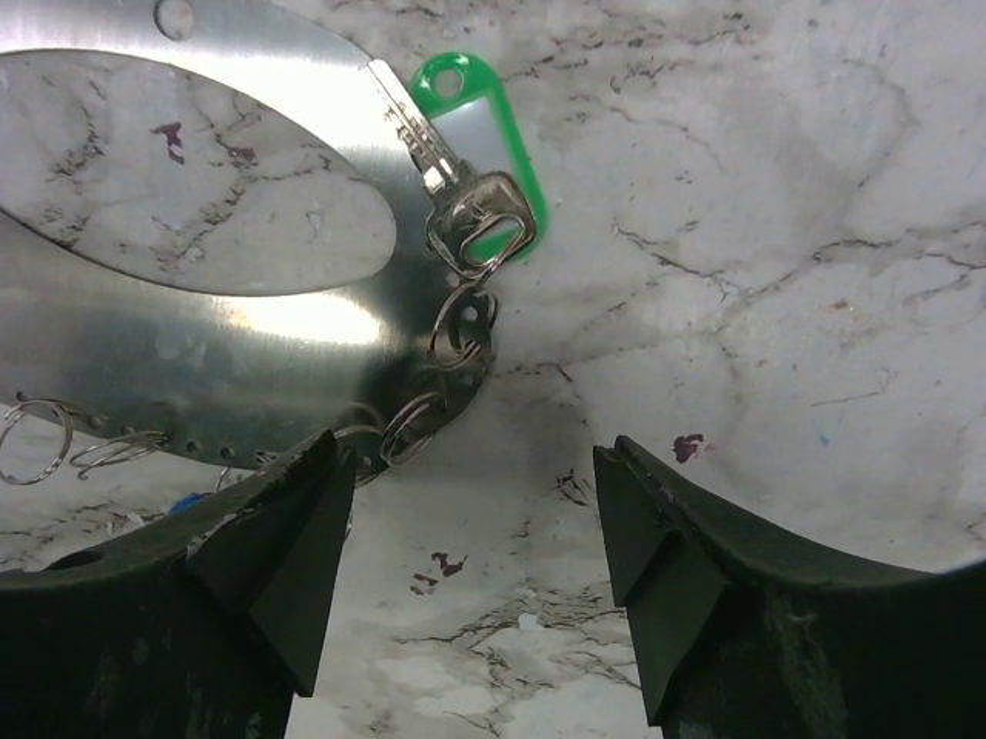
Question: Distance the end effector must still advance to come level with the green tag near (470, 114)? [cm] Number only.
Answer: 5.3

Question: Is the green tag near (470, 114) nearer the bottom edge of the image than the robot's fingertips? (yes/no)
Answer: no

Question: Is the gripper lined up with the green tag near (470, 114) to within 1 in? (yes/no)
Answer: no

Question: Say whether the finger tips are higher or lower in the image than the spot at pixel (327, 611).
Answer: higher

